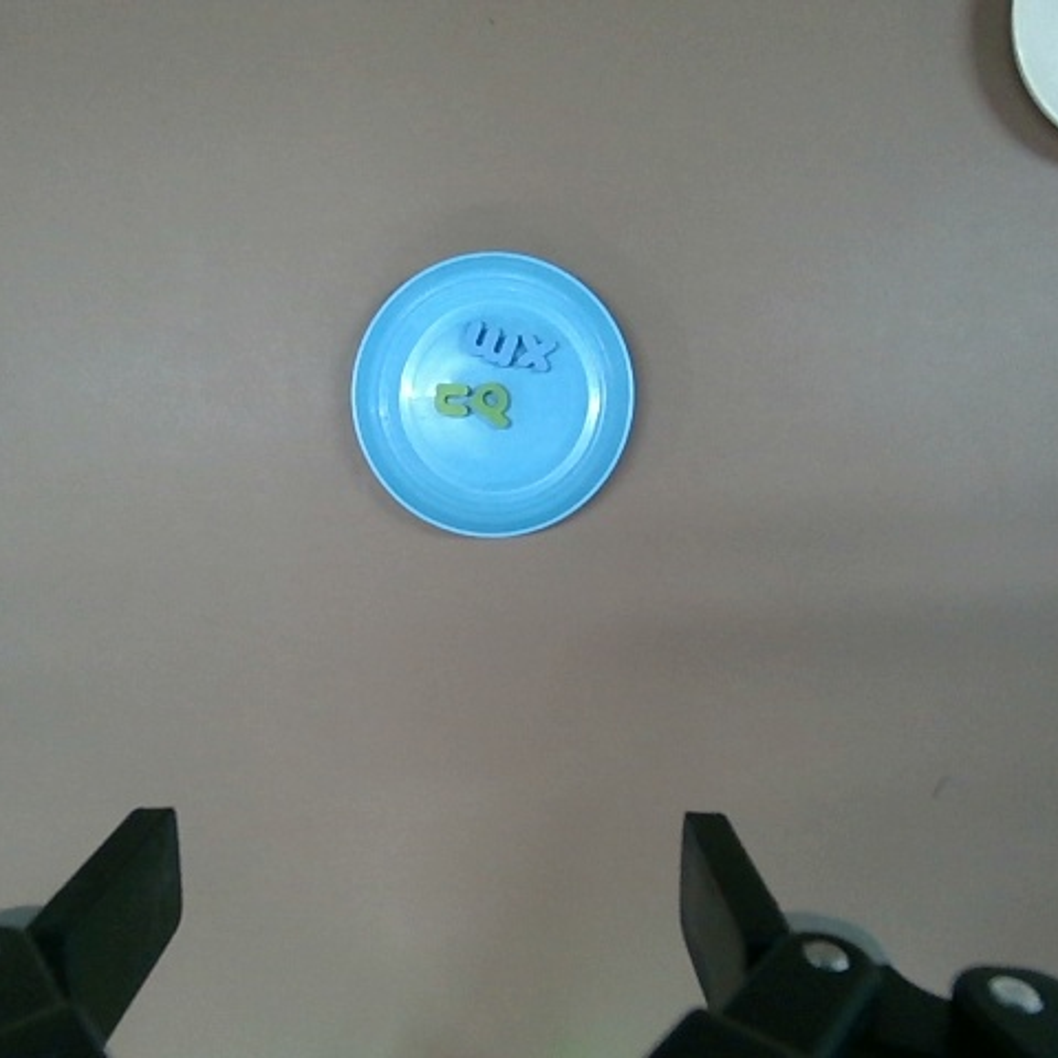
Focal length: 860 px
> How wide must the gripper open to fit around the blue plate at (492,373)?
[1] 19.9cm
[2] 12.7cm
[1]
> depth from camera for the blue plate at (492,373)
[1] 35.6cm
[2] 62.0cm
[2]
